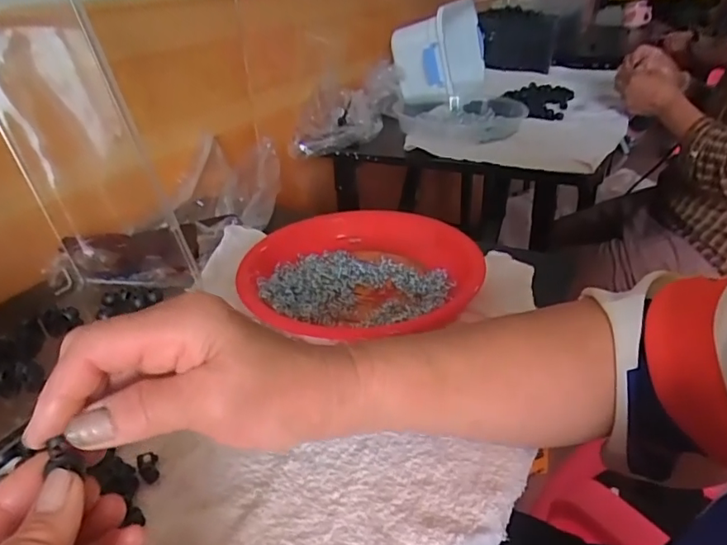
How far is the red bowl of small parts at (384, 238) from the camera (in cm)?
51.9
